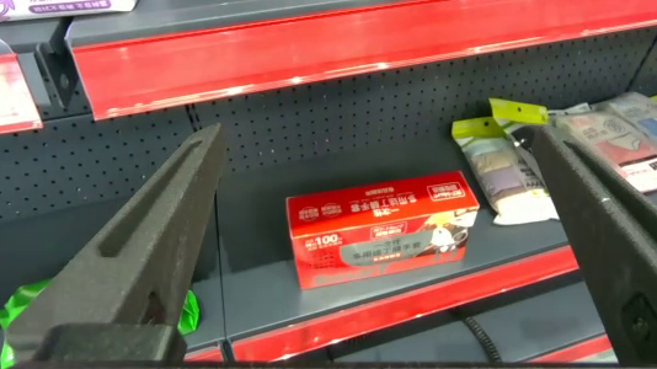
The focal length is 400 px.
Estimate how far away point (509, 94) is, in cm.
77.3
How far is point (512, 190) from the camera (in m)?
0.635
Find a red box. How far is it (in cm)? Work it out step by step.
Location: (385, 228)
Edge pixels: (291, 244), (475, 215)
Size in pixels = √((475 − 291)² + (244 − 215)²) = 186 px
Real size ≈ 23.2 cm
Depth = focal length × real size / size in pixels = 400 × 23.2 / 186 = 49.9 cm
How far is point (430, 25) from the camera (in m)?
0.258
